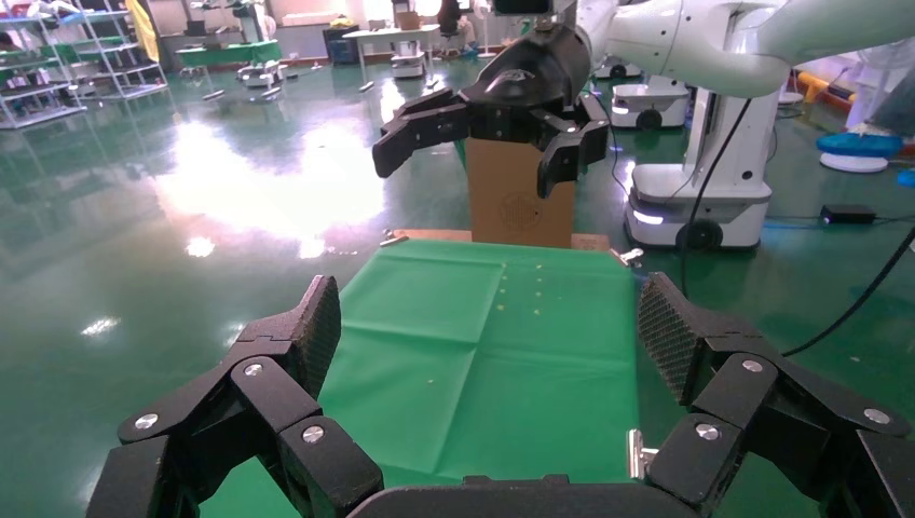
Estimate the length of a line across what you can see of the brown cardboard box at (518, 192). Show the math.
Actual size ~ 35.5 cm
Endpoints: (469, 189), (574, 197)
Size in the image = sqrt((574 - 469)**2 + (197 - 189)**2) = 105 px
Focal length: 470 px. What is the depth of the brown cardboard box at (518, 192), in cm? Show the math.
Distance from the camera = focal length * actual size / size in the image = 470 * 35.5 / 105 = 158.9 cm
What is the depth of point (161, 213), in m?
2.70
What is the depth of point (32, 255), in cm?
234.5
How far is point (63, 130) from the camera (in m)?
4.04
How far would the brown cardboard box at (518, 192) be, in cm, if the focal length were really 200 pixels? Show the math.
Distance from the camera = focal length * actual size / size in the image = 200 * 35.5 / 105 = 67.6 cm
